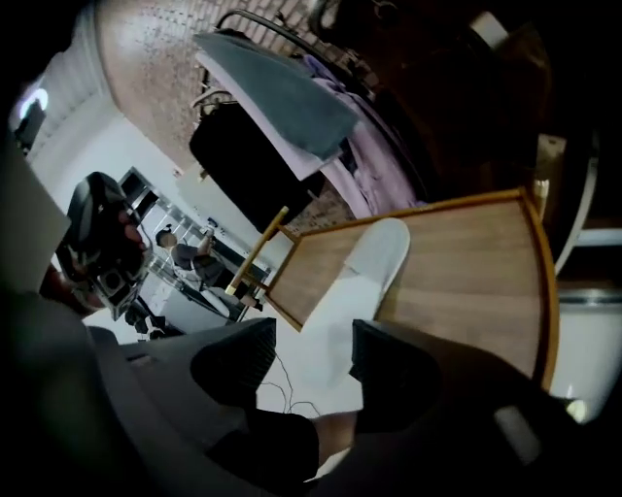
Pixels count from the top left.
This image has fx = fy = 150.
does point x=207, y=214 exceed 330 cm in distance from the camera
No.
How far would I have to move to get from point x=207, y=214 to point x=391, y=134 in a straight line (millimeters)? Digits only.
1933
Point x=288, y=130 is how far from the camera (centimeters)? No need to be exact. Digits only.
25
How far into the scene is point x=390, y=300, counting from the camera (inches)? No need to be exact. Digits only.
7
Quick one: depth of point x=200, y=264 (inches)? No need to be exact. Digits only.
51
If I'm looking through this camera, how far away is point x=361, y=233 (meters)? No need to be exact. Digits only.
0.33
